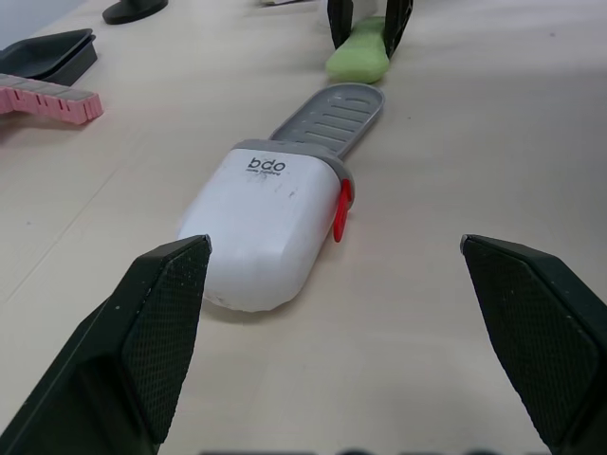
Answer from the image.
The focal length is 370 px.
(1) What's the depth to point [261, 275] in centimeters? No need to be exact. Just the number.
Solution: 15
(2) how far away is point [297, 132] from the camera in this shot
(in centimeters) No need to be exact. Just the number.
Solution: 25
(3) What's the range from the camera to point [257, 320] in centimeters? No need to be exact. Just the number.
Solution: 17
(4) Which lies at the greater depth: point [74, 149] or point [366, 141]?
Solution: point [74, 149]
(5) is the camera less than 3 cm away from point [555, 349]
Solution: No
